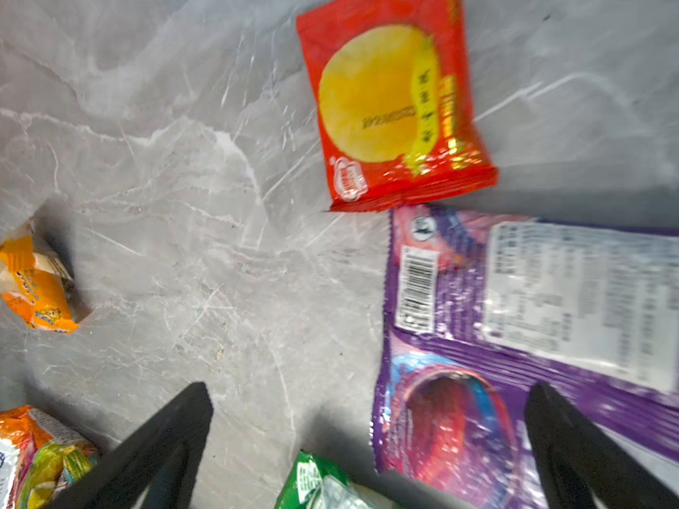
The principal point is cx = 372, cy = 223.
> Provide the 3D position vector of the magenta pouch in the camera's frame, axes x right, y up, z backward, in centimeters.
(9.9, -3.4, -10.5)
